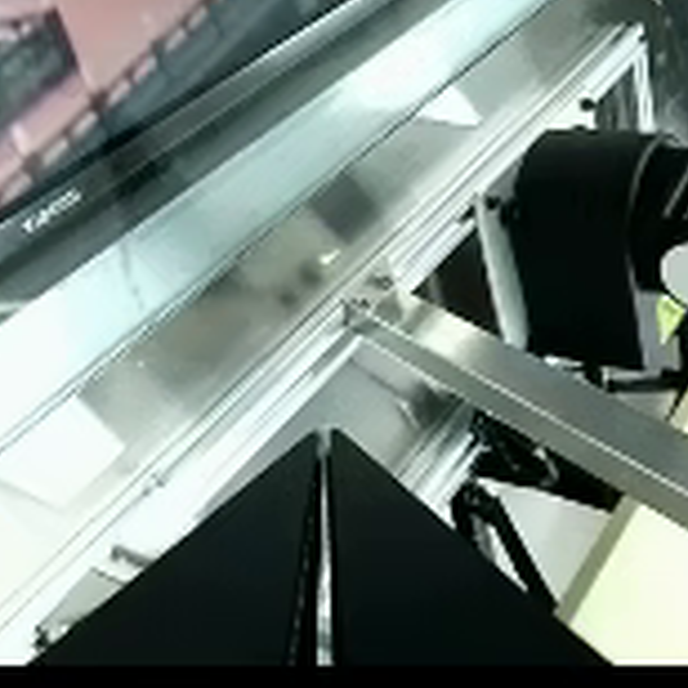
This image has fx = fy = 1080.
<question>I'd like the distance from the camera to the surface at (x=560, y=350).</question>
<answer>Approximately 64.8 cm.</answer>
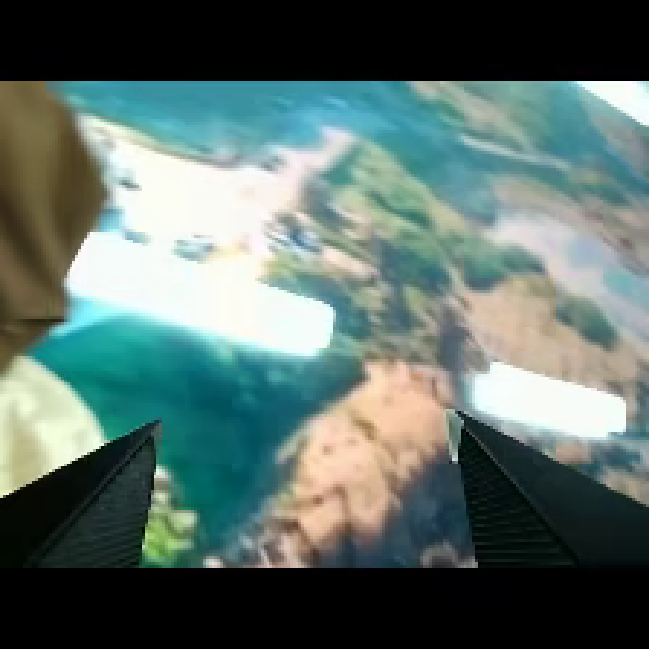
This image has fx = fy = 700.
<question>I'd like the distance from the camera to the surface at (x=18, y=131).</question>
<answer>Approximately 31.6 cm.</answer>
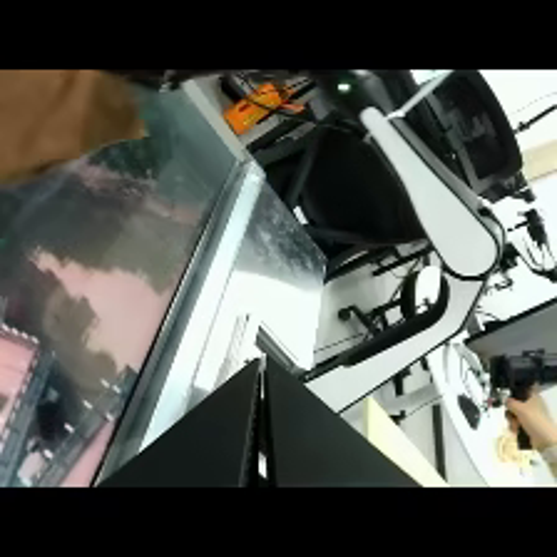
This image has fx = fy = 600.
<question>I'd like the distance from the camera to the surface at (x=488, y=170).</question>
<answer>Approximately 158.9 cm.</answer>
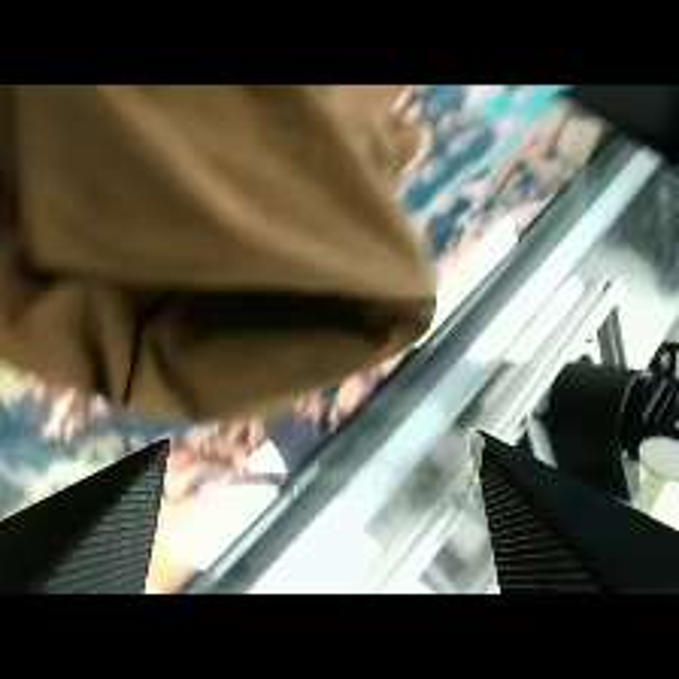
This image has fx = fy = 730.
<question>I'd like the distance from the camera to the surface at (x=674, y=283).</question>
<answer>Approximately 98.8 cm.</answer>
